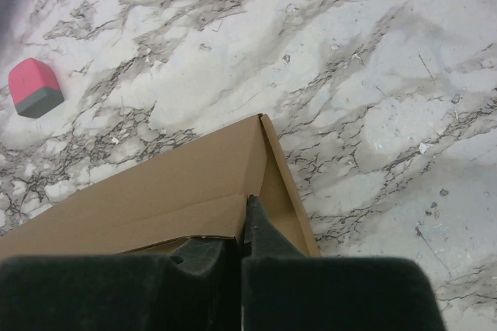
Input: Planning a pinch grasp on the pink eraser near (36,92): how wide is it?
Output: 0.046 meters
